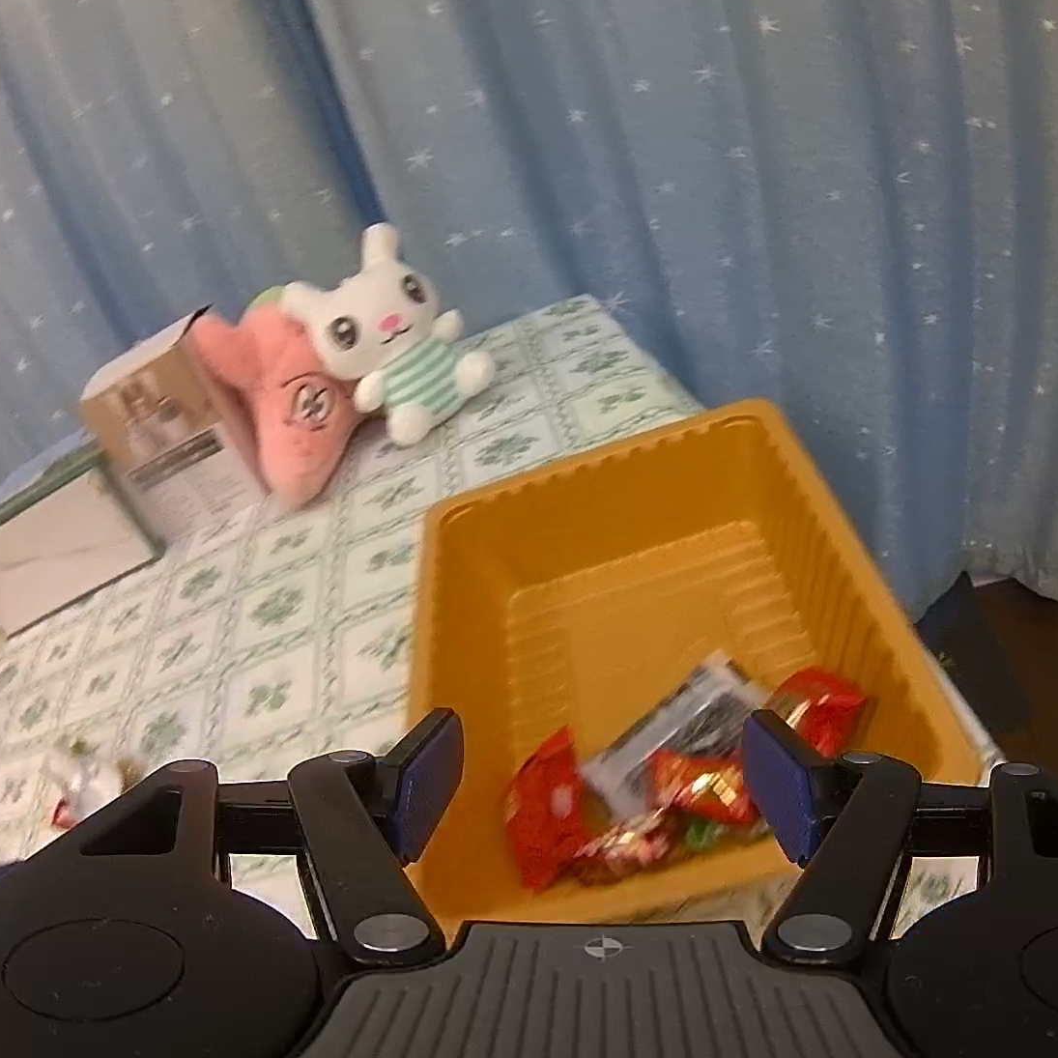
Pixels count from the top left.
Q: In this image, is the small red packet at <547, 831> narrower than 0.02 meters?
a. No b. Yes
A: a
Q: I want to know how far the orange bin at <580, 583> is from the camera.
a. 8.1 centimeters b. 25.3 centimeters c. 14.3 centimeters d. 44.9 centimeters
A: d
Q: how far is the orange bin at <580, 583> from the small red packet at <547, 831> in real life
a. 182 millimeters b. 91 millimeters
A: a
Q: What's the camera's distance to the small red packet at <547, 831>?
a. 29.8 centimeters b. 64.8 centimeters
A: a
